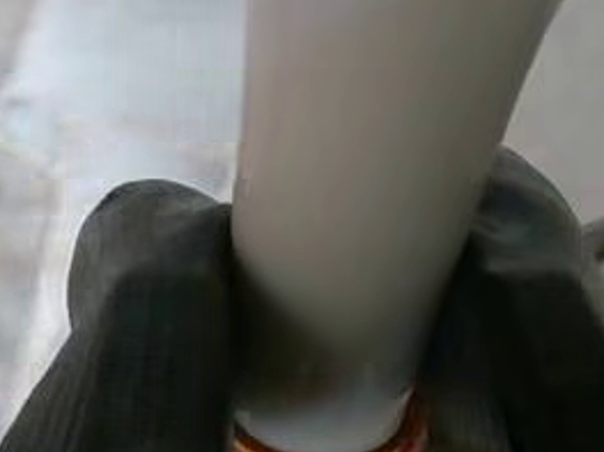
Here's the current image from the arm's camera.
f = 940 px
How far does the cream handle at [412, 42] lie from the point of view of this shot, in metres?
0.061
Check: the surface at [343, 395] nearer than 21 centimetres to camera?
yes
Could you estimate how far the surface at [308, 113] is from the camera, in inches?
2.7
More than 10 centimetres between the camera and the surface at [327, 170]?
no
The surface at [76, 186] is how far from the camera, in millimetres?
644
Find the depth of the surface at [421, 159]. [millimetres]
68
